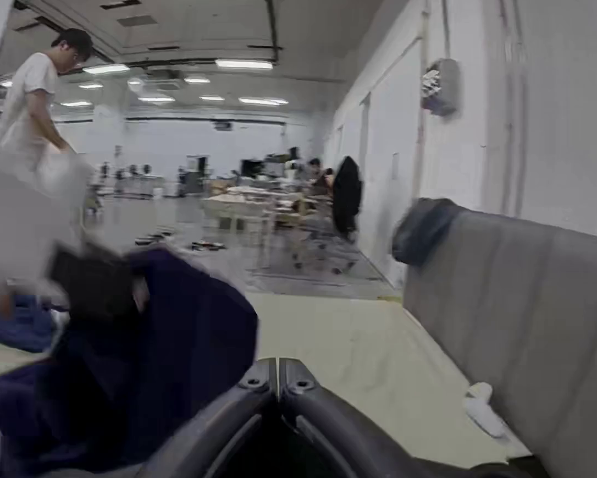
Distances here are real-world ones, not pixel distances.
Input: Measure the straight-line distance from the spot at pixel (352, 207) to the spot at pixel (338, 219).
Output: 0.19 m.
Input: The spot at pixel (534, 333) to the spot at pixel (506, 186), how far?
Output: 1.51 m.
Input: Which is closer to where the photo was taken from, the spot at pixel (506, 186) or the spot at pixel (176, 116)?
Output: The spot at pixel (506, 186).
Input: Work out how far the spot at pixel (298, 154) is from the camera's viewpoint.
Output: 6.11 m.
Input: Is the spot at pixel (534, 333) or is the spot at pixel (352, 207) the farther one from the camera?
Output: The spot at pixel (352, 207).
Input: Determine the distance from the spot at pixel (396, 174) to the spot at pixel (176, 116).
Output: 4.90 m.
